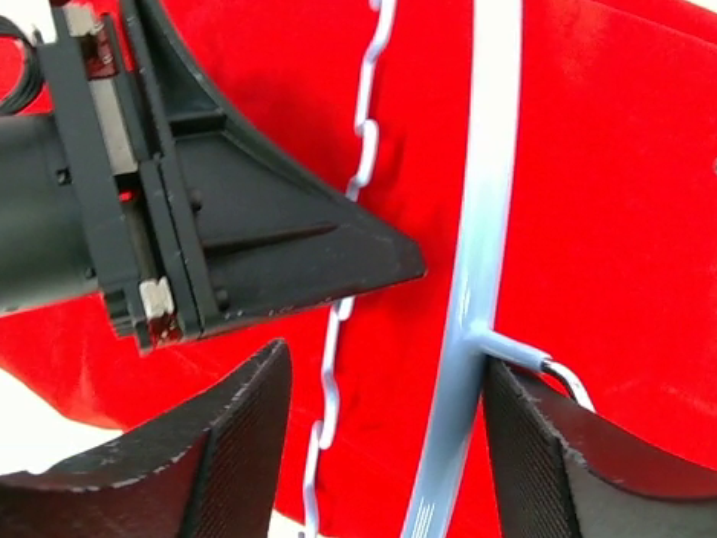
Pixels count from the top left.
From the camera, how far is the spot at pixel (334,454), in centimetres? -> 22.9 centimetres
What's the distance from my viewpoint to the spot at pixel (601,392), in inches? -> 7.6 inches
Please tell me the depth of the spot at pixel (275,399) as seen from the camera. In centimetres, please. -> 13.1 centimetres
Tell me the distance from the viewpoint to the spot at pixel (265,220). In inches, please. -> 7.3 inches
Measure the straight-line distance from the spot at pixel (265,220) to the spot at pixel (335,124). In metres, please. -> 0.071 metres
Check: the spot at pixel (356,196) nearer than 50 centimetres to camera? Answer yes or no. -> yes
